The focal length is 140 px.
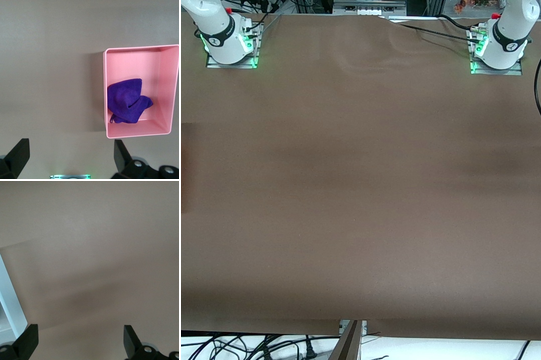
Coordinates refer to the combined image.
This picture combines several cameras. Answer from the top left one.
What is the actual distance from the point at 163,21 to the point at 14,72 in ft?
1.934

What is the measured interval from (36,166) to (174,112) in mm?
678

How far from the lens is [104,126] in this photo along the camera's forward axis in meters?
0.638

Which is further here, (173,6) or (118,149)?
(173,6)

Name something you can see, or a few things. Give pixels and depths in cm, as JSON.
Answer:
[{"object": "pink bin", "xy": [173, 93], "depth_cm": 52.4}]

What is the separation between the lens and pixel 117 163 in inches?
5.28

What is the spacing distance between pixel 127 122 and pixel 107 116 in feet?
0.278

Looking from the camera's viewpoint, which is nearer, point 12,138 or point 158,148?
point 12,138

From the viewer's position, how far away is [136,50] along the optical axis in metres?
0.557

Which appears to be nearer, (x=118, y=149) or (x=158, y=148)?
(x=118, y=149)

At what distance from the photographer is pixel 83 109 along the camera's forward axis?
1.996 ft

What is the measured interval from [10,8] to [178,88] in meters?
0.713

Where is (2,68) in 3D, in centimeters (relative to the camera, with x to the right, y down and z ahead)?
(-33.4, -8.3, 53.7)

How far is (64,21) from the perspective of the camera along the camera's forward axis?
51.2cm

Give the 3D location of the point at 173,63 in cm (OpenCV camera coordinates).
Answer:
(29.0, -8.9, 51.0)

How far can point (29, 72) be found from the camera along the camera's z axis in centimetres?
54.9

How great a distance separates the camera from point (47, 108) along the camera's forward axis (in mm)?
594

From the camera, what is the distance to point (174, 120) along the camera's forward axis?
65.3 centimetres
